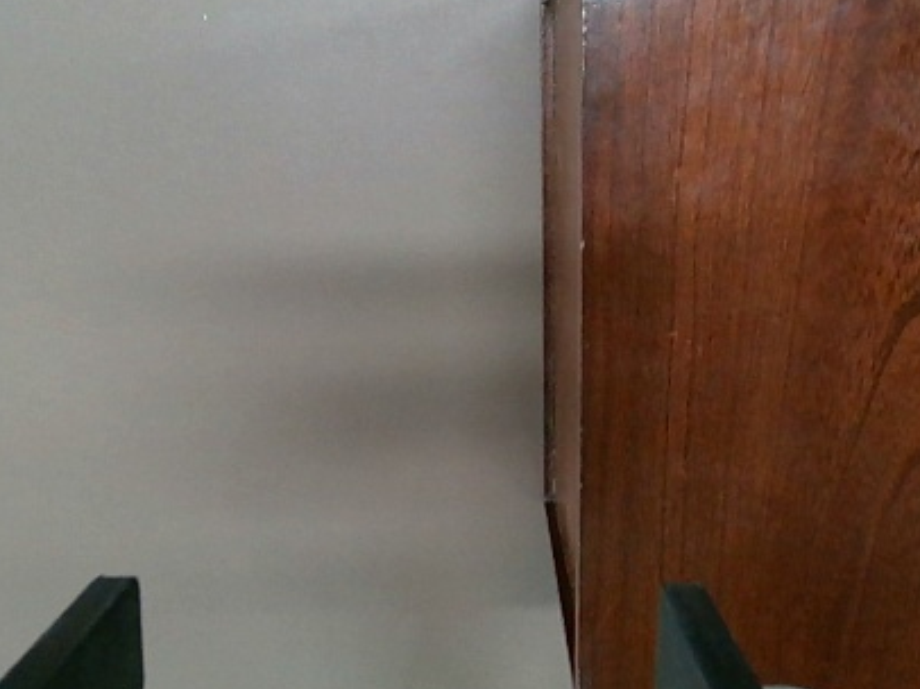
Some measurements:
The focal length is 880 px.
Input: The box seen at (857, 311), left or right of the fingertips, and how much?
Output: Right: 7 inches
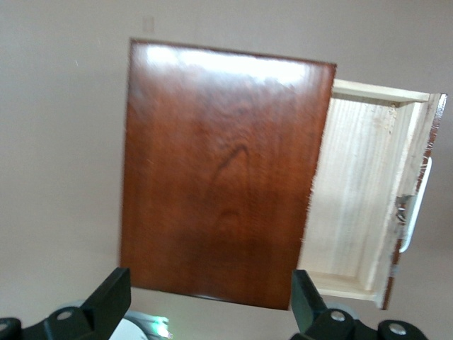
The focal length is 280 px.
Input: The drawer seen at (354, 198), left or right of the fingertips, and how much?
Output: Right: 9 inches
